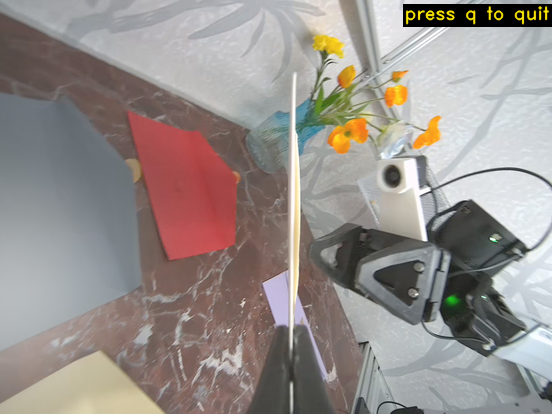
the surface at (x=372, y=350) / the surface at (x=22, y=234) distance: 87.5 cm
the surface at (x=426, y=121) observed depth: 66.9 cm
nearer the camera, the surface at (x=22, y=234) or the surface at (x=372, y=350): The surface at (x=22, y=234)
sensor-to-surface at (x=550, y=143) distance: 53.5 cm
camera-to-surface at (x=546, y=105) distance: 53.7 cm
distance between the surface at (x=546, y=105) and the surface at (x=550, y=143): 9.0 cm
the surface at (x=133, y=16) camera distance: 37.1 cm
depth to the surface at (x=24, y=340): 19.5 cm
